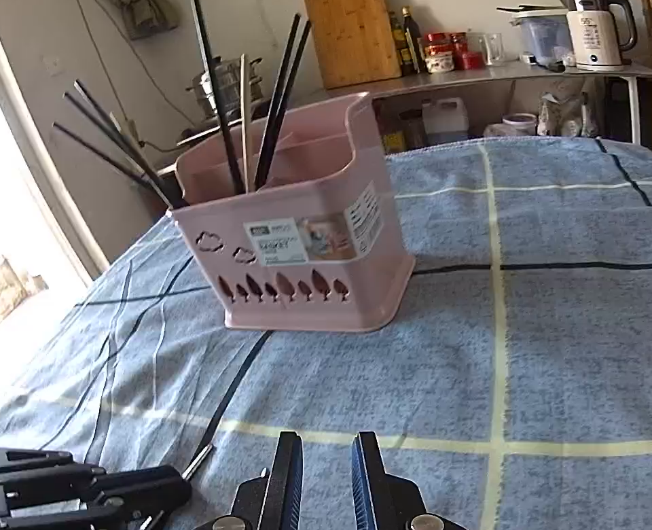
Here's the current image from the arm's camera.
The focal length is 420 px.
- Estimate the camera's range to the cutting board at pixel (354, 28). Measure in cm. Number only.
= 139.1
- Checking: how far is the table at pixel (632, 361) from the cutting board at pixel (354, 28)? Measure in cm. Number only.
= 153.7
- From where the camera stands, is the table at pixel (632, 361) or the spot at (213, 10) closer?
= table at pixel (632, 361)
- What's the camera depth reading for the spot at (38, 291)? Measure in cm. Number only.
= 327.0
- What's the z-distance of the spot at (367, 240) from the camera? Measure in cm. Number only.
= 26.0
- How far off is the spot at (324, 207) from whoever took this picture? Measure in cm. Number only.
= 23.9
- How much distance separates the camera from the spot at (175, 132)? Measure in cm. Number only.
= 171.7
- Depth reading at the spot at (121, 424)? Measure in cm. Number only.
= 26.6
